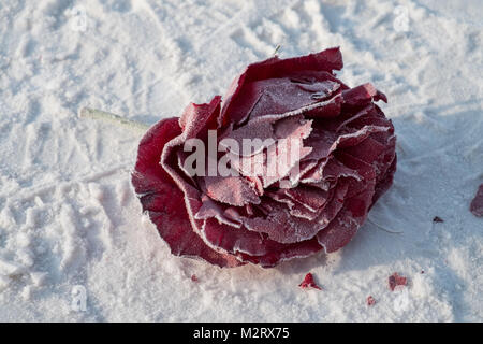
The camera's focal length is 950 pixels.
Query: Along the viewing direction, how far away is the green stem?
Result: 28.2 cm.
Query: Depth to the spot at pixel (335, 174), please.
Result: 22.9 cm.
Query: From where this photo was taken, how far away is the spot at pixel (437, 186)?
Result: 27.1 cm.
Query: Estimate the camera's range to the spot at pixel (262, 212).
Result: 23.1 cm.
